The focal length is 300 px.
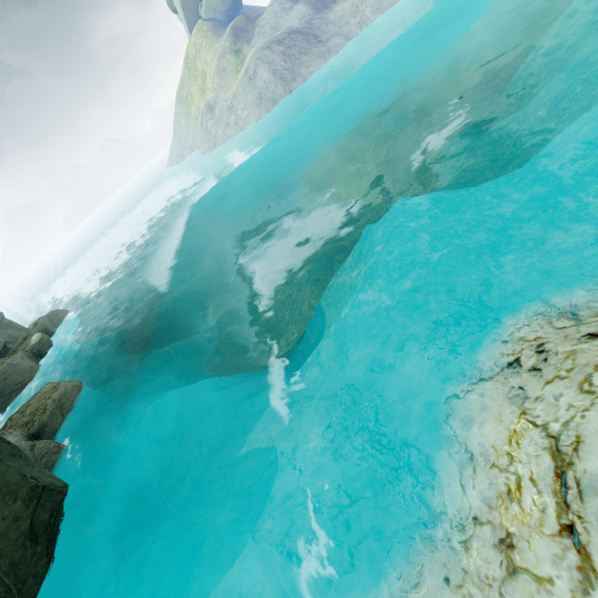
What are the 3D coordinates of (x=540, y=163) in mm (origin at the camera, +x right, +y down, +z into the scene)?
(4878, -2727, 6039)

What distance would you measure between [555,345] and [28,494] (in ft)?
27.6

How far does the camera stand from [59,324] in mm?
20234

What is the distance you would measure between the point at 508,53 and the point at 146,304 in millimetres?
35877

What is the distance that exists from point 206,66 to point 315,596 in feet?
189

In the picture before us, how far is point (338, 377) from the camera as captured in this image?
5668 millimetres

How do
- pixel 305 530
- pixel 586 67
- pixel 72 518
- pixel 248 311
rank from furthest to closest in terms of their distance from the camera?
pixel 248 311 → pixel 586 67 → pixel 72 518 → pixel 305 530

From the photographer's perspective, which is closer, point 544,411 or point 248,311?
point 544,411

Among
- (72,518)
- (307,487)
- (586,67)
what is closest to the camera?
(307,487)

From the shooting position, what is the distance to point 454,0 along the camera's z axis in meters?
23.7

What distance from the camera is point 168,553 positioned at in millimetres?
5188

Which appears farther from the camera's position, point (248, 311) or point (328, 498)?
point (248, 311)

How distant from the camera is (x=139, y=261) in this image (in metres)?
54.8

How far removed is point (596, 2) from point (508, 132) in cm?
632

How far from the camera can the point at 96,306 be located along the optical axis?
49.0 metres

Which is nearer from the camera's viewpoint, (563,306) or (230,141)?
(563,306)

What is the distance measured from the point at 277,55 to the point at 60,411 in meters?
34.6

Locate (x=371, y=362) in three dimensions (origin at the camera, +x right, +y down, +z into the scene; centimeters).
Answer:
(126, 110, 520)

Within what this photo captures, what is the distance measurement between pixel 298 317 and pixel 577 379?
12.8 metres

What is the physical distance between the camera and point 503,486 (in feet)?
9.28

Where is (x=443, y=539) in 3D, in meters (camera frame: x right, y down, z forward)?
(1.45, 2.42, 3.01)

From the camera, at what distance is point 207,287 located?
29312mm

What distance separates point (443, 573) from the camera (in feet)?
9.20
